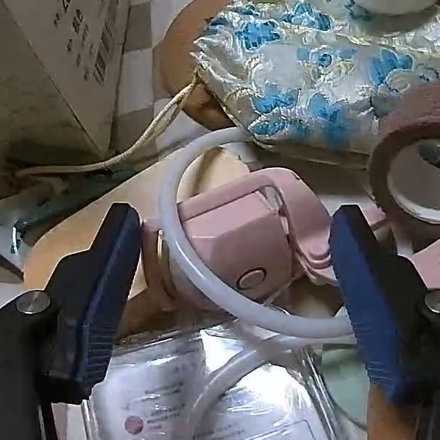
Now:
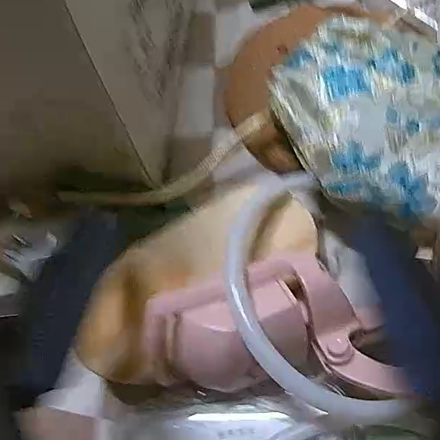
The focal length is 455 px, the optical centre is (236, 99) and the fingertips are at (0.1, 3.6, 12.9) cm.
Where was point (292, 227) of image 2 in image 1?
[227, 173]
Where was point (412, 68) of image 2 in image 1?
[326, 18]
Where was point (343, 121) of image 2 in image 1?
[258, 68]
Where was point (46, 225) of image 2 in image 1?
[8, 200]
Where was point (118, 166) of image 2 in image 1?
[64, 137]
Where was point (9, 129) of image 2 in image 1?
out of view
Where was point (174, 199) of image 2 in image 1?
[120, 164]
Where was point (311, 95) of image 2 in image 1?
[228, 53]
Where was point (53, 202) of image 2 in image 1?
[14, 182]
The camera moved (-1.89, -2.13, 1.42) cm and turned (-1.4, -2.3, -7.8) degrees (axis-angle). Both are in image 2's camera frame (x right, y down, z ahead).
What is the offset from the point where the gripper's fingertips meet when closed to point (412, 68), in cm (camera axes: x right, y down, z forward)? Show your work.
Match in image 1: (326, 18)
Lens distortion: too large to triangulate
Depth by eye ≈ 16.8 cm
Right of the camera ≈ 6.9 cm
Down from the camera ≈ -1.2 cm
From the fingertips = (right, down, depth) − fingertips = (6.9, -1.2, 16.8) − (0.1, 3.6, 12.9) = (6.8, -4.8, 3.9) cm
Would closing now pinch that exact spot? no
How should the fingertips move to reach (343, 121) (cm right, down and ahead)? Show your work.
Match in image 1: (258, 68)
Lens distortion: small
Without the rotation = (258, 68) rotated by (1.4, 2.3, 7.8) degrees = (281, 61)
Parallax in x = 281 − 343 = -62 px
Pixels from centre = 281 − 236 = 45 px
Depth = (focal length × move right − pixels from centre × move ahead) / parallax = (455 × (-1.89) − 45 × 1.42) / (-62) = (-859.95 − 63.9) / (-62) = -923.85 / (-62) = 14.9 cm
Right of the camera = (x − centre x) × depth / focal length = (343 − 236) × 14.9 / 455 = 3.5 cm
Down from the camera = (y − centre y) × depth / focal length = (121 − 99) × 14.9 / 455 = 0.7 cm
From the fingertips = (right, down, depth) − fingertips = (3.5, 0.7, 14.9) − (0.1, 3.6, 12.9) = (3.4, -2.9, 2.0) cm
Would closing now pinch that exact spot? no
